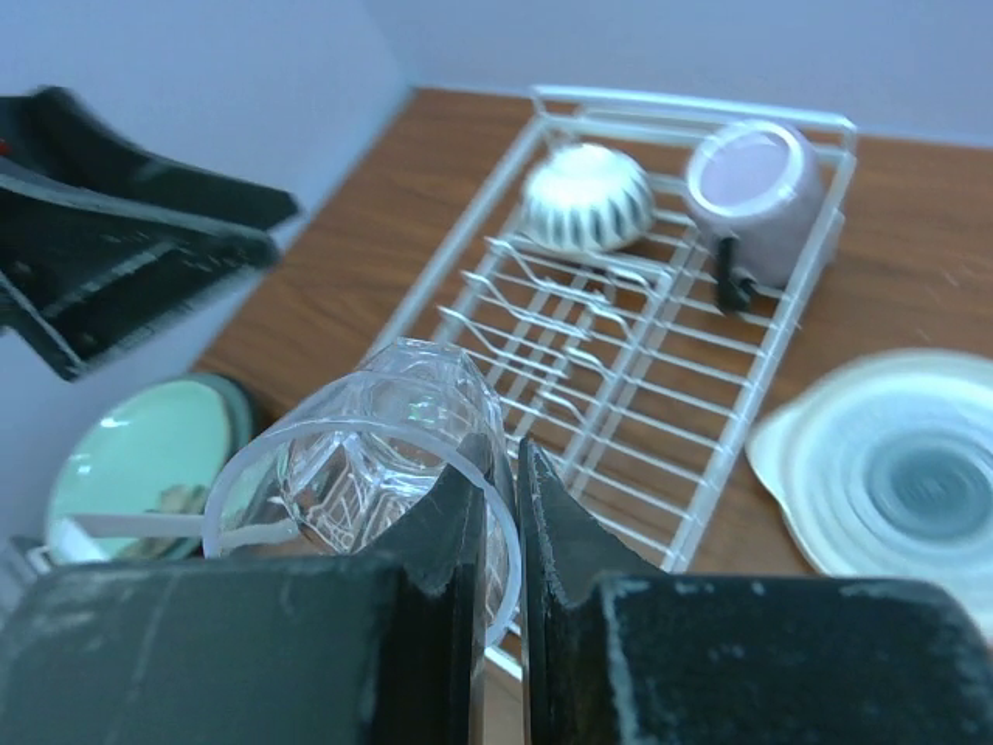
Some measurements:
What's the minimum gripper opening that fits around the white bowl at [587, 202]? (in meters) Somewhere near 0.109m.
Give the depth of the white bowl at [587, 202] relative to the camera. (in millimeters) 478mm, roughly.
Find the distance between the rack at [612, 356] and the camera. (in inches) It's roughly 20.6in from the lens.
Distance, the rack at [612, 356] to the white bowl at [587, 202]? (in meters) 0.129m or so.
